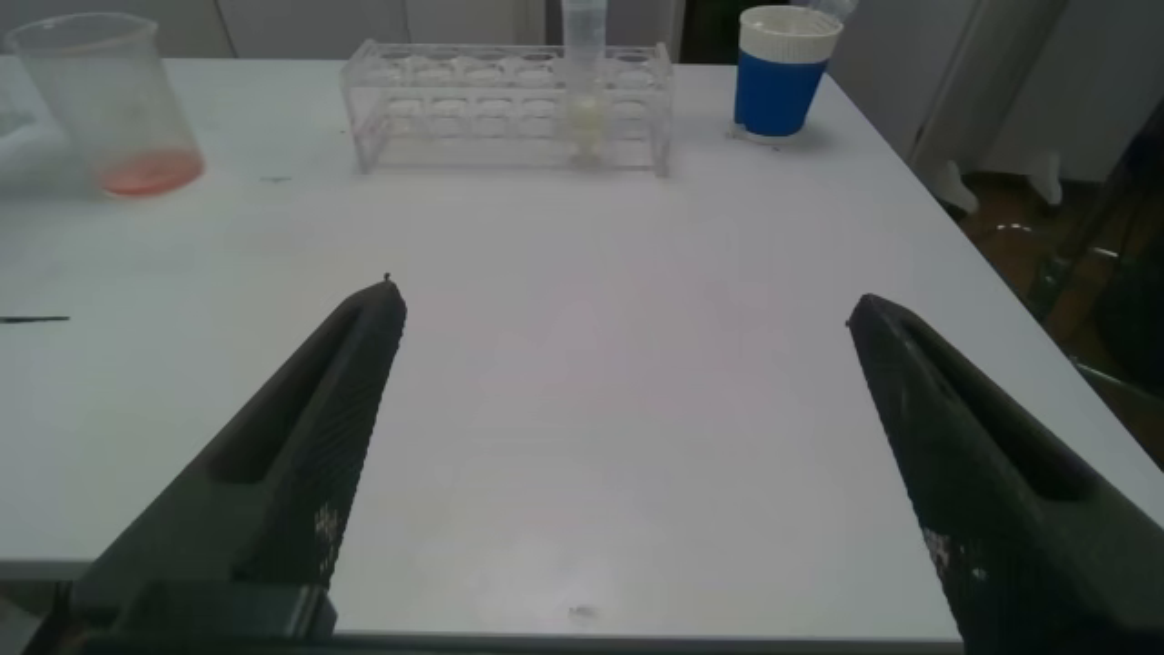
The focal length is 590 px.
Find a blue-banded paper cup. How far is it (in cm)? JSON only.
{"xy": [790, 35], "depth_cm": 43.3}
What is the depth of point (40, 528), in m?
0.237
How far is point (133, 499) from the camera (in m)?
0.247
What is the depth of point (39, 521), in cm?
24.0
